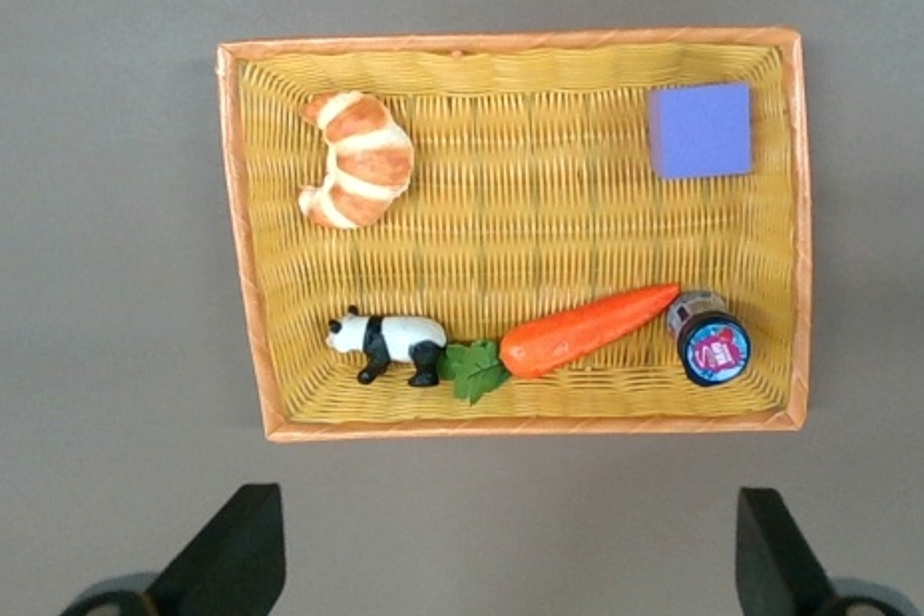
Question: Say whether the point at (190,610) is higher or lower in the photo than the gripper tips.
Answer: lower

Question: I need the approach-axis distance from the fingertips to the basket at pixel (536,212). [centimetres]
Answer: 43.3 centimetres

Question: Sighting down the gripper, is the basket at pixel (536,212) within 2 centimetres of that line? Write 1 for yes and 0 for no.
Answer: 0

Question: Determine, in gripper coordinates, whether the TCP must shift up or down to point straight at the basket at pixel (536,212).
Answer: up

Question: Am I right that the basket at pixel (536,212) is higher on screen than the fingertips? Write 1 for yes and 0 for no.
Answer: 1

